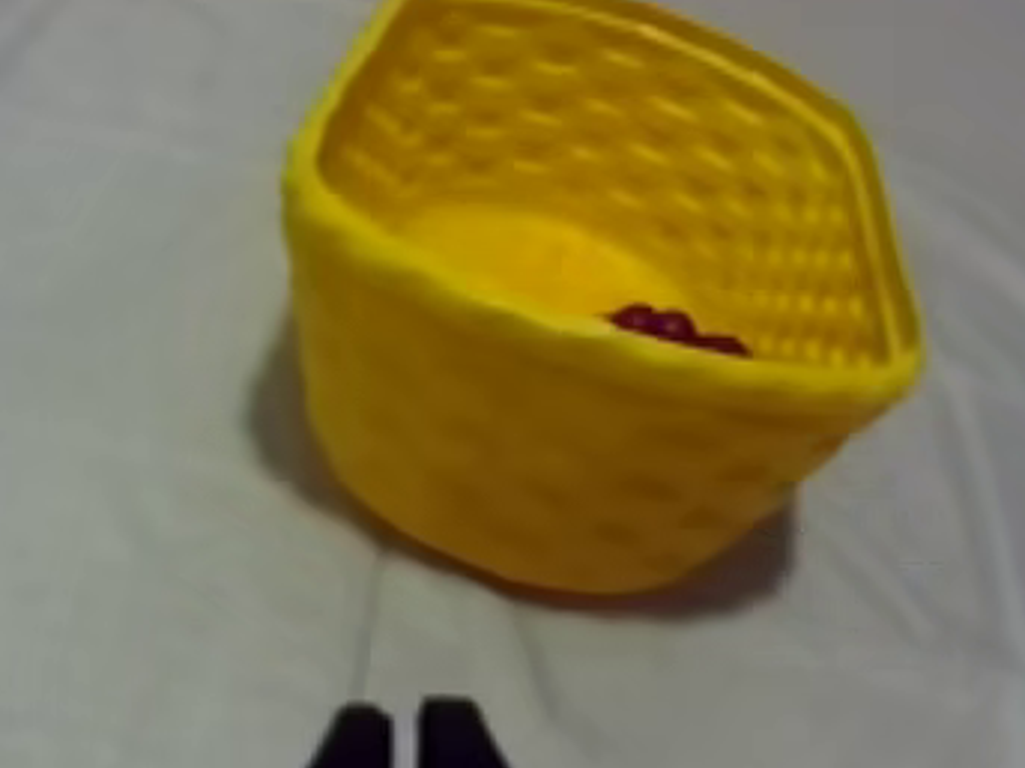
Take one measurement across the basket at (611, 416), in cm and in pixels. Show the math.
True size ≈ 16.2 cm
Opposite edges: (293, 138), (846, 440)
Size in pixels = √((846 - 293)² + (440 - 138)²) = 630 px
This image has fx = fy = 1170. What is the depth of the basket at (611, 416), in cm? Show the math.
Depth = focal length · true size / size in pixels = 1170 · 16.2 / 630 = 30.1 cm
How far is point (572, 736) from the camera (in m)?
0.31
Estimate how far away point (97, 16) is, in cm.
52.9
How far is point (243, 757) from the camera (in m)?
0.28
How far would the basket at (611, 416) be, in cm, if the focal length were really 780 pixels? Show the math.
Depth = focal length · true size / size in pixels = 780 · 16.2 / 630 = 20.1 cm
